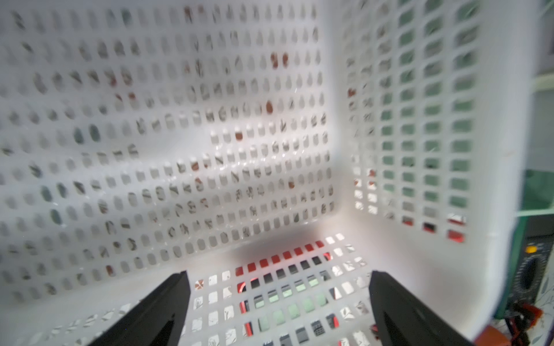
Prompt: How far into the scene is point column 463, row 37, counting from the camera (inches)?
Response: 3.9

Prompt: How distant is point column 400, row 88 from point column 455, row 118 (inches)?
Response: 1.4

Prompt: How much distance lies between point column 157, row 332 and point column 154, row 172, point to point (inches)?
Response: 4.0

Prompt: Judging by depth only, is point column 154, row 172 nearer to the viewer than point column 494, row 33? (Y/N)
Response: N

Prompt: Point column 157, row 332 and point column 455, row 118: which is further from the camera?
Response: point column 455, row 118

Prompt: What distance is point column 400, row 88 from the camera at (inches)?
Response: 5.1

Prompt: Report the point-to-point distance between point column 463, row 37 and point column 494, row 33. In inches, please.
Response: 0.5

